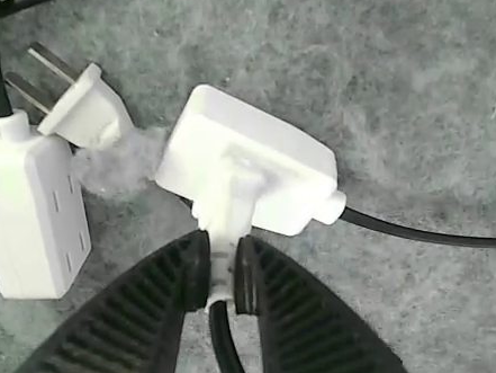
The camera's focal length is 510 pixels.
i need the depth for the white outlet socket at pixel [248, 161]

About 129mm

Q: distance between the loose plug at pixel [80, 104] and the white two-prong plug at pixel [221, 218]?

About 54mm

The point at [271, 81] to the white outlet socket at pixel [248, 161], how far?

About 35mm

What distance separates the point at [353, 213] from the point at [215, 211]?

About 58mm

distance the point at [333, 130] and the point at [221, 138]

About 48mm

